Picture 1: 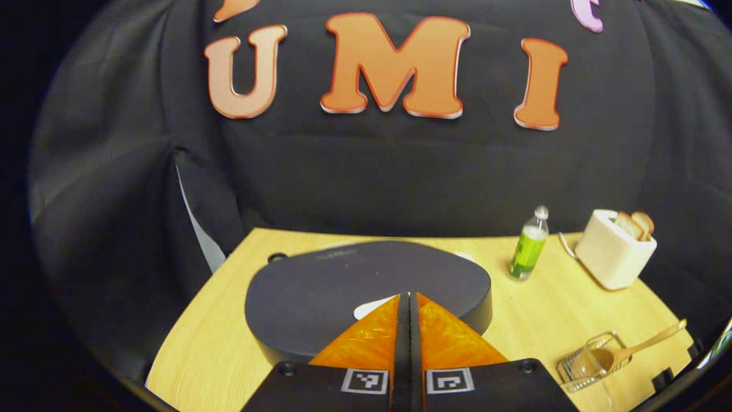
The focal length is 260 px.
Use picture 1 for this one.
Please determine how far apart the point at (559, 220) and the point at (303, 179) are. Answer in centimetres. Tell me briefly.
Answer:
Straight line: 87.4 cm.
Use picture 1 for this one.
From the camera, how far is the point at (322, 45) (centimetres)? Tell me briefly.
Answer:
It's 53.4 cm away.
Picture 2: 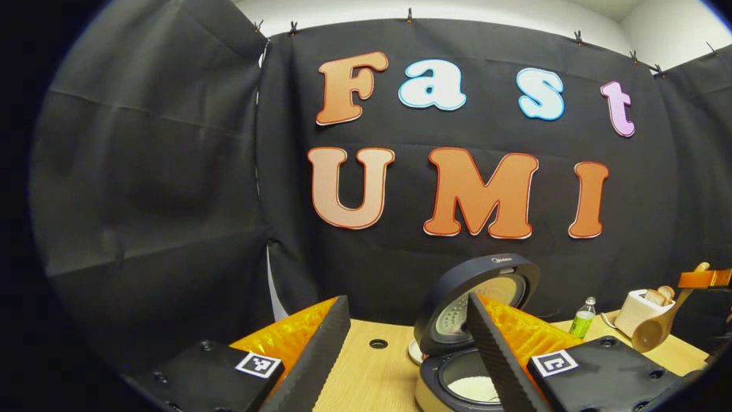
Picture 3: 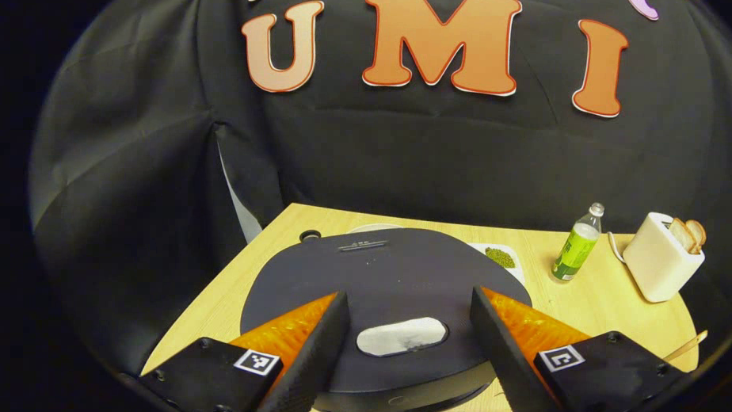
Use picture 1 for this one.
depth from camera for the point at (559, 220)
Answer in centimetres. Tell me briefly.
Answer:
That's 68.7 cm.
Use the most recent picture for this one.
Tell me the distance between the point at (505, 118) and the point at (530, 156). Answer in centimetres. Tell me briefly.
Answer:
That's roughly 13.2 cm.
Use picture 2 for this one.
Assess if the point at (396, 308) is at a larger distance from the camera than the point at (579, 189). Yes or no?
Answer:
Yes.
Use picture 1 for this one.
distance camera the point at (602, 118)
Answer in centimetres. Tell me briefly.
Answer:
It's about 48.9 cm away.
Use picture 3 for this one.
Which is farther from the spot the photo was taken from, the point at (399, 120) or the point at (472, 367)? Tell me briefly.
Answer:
The point at (399, 120) is more distant.
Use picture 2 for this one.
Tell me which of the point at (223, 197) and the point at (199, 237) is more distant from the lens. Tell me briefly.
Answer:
That would be the point at (223, 197).
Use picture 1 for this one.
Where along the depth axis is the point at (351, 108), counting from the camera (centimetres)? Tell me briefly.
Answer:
Close to 61.6 cm.
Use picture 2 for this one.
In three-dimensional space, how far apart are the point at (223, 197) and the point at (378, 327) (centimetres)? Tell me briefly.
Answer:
Somewhere around 77.0 cm.
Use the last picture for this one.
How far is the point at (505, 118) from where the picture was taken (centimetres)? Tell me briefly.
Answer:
Approximately 50.0 cm.
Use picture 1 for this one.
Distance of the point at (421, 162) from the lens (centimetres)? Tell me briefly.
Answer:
About 66.9 cm.
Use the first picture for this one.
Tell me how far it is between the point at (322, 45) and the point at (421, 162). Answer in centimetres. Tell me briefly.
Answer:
About 45.9 cm, straight-line.
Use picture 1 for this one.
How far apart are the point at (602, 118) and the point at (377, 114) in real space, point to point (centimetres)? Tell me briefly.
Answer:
Around 72.8 cm, point to point.
